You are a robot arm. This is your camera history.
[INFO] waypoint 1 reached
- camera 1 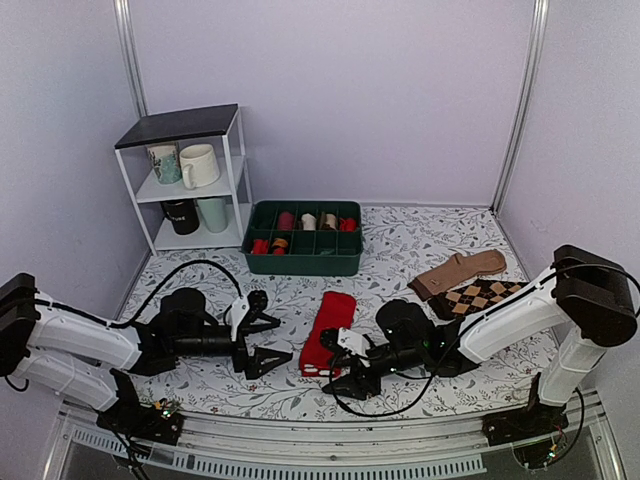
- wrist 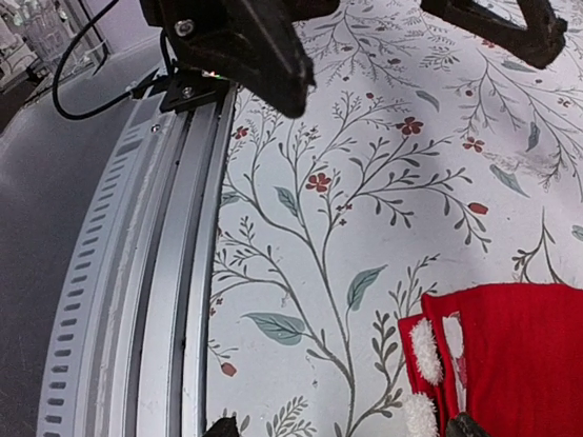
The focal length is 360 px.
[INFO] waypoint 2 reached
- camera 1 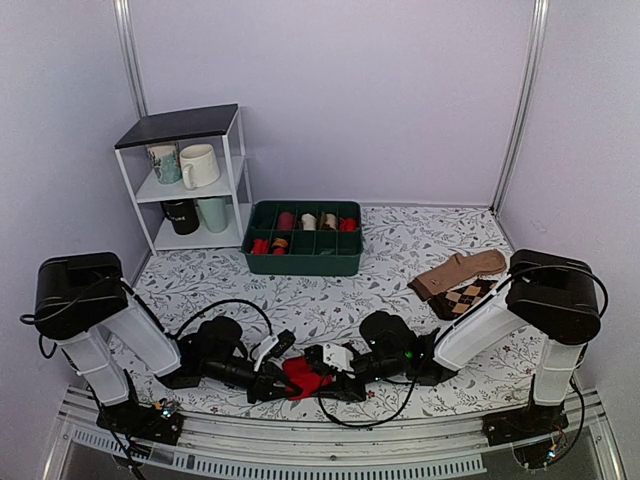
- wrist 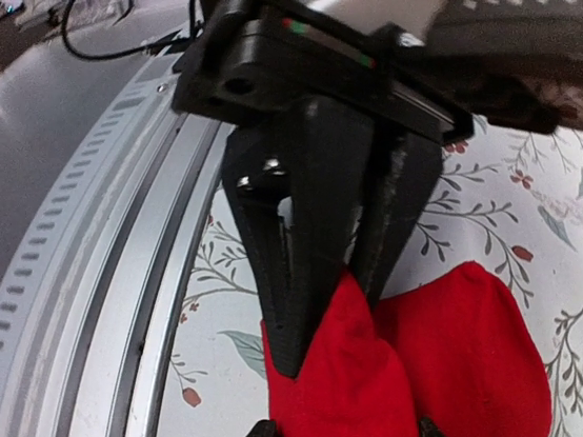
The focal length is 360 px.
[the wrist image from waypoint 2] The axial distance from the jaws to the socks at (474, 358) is 2 cm.
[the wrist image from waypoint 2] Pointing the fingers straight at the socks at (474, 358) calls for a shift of 4 cm to the right and 1 cm up.
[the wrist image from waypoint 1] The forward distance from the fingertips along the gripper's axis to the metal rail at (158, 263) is 12 cm.
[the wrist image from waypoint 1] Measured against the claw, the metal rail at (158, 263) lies left.
